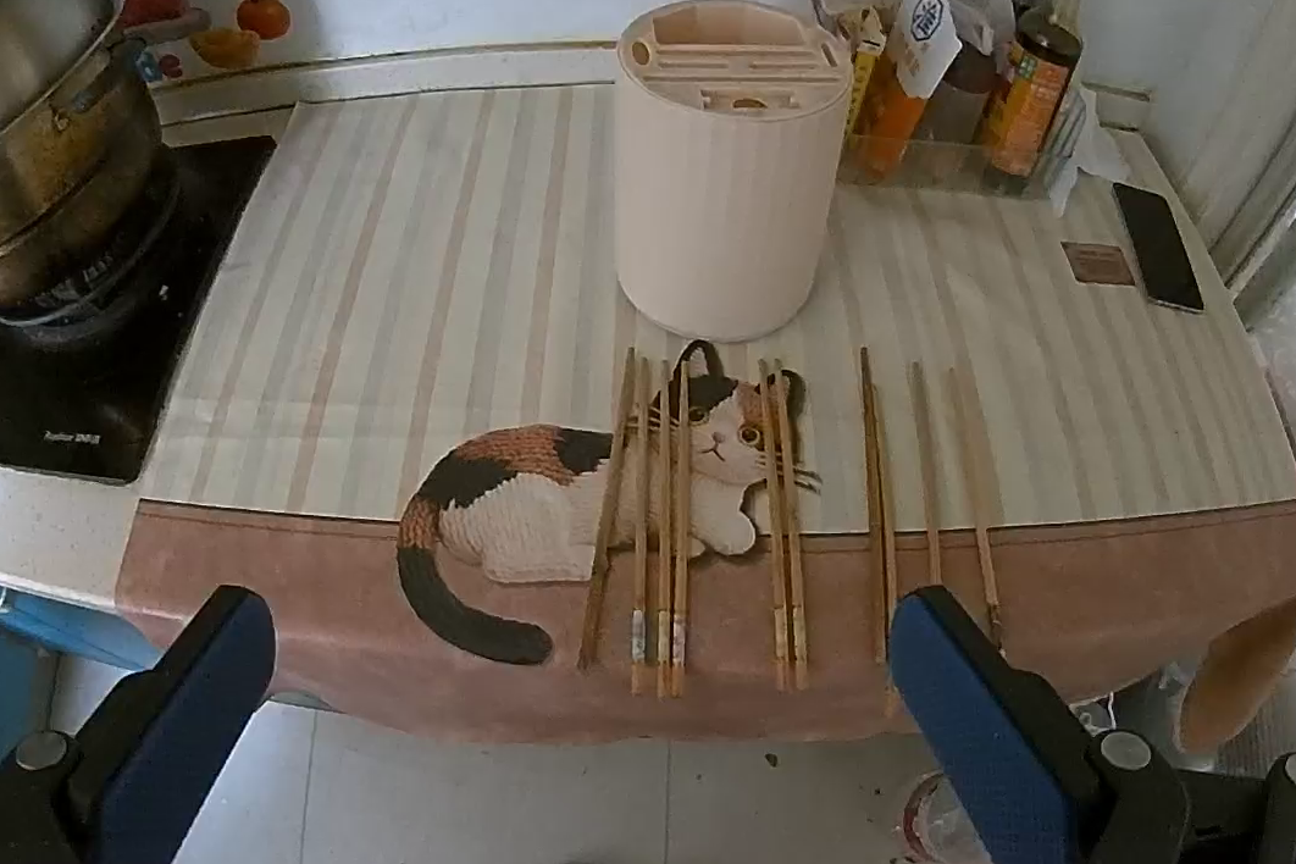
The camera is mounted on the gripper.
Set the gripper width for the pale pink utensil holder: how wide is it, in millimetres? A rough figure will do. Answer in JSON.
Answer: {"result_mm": 134}
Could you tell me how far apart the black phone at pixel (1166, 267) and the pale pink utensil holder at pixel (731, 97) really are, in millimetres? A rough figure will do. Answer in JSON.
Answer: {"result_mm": 494}
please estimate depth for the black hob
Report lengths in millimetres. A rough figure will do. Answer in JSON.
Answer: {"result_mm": 542}
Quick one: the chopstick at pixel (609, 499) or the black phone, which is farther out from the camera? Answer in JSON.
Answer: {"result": "black phone"}
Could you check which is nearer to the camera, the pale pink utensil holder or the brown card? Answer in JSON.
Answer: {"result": "pale pink utensil holder"}
